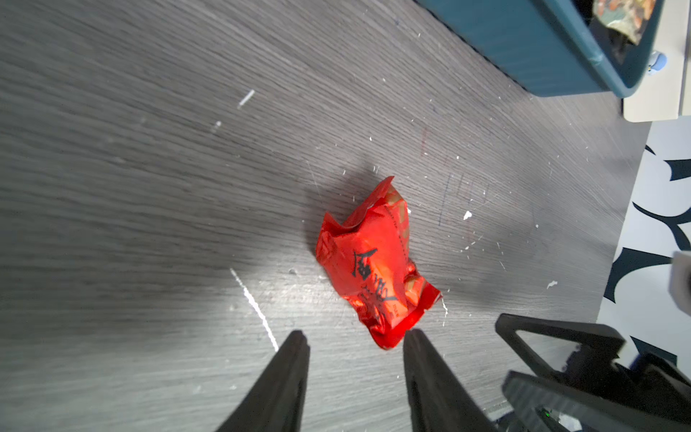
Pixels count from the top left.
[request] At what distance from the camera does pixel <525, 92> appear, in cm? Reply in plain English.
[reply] In camera coordinates, pixel <525, 92> has a depth of 22.8 cm.
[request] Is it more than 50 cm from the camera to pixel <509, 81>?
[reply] Nope
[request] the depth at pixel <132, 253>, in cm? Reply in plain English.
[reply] Relative to the camera, pixel <132, 253> sits at a depth of 9.6 cm.
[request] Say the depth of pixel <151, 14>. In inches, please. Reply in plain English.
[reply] The z-distance from the camera to pixel <151, 14> is 3.5 in.
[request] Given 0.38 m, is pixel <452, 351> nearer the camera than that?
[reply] Yep
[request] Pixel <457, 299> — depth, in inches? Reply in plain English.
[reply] The z-distance from the camera to pixel <457, 299> is 8.6 in.
